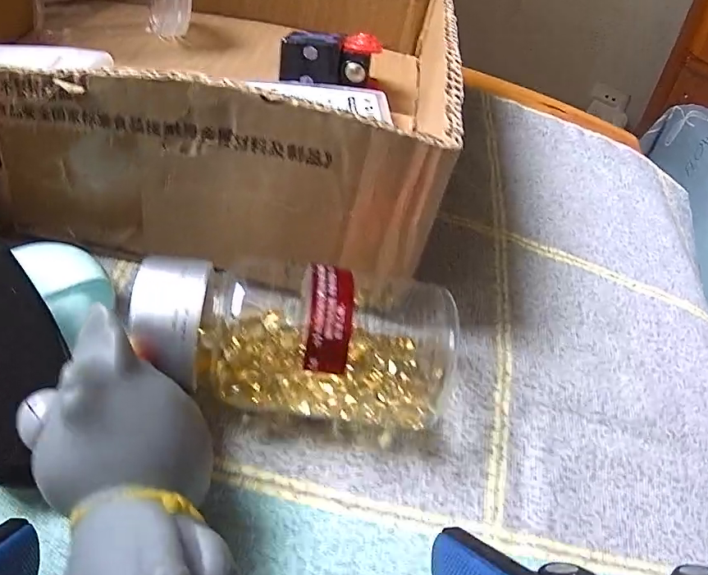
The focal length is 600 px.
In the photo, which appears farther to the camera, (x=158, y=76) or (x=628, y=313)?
(x=628, y=313)

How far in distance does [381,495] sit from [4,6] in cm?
33.4

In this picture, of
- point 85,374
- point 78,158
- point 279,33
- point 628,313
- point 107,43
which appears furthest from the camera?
point 279,33

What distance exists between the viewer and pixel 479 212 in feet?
0.991

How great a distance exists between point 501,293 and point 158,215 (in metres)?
0.146

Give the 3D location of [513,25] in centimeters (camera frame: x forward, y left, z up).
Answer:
(114.3, -34.0, 53.8)

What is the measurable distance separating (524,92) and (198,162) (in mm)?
320

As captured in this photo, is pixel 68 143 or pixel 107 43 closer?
pixel 68 143

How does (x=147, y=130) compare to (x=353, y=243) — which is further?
(x=353, y=243)

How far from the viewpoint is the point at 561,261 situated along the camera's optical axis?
29.2 centimetres

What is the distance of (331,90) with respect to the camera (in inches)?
11.34

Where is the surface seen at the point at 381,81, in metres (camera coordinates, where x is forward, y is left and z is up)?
(0.348, -0.020, 0.121)

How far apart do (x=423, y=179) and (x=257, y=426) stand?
93 millimetres

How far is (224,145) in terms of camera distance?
18.5cm

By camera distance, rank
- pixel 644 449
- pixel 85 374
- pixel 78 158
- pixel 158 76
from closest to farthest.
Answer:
1. pixel 85 374
2. pixel 158 76
3. pixel 78 158
4. pixel 644 449

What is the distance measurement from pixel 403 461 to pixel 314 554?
4.4 cm

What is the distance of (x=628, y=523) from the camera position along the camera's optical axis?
0.195 meters

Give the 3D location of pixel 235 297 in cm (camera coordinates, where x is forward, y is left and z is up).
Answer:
(16.8, 3.3, -0.3)

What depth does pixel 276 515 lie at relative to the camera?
0.168 metres

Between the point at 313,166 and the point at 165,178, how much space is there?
0.051 m

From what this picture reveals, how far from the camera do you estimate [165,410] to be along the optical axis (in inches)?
5.39

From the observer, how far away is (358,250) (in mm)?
206

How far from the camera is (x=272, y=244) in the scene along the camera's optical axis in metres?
0.210
